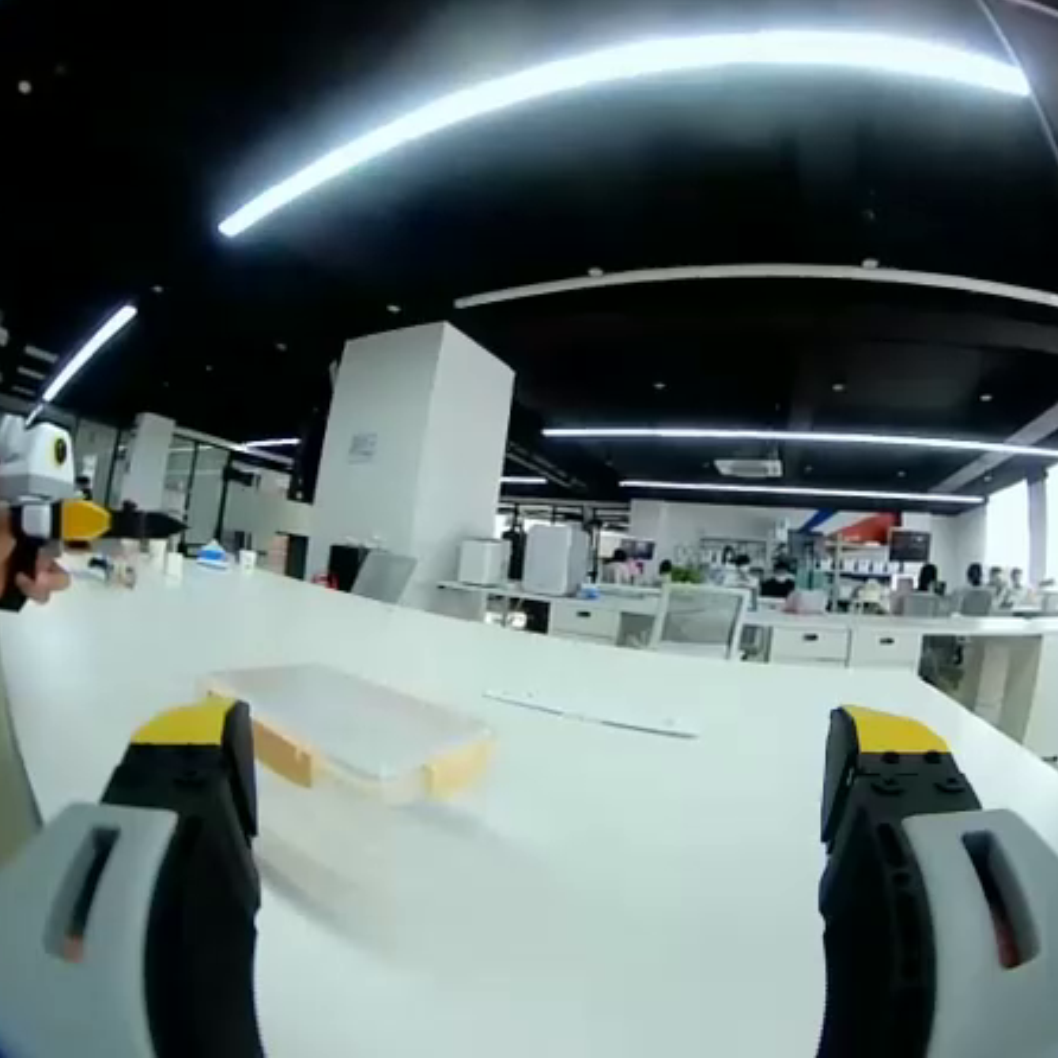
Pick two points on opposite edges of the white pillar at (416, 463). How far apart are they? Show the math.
Actual span ≈ 145.3 cm
Edge pixels: (322, 451), (499, 474)
Span in pixels = √((499 − 322)² + (474 − 451)²) = 178 px
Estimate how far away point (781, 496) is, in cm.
555.0
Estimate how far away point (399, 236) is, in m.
2.752
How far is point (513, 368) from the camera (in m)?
4.500
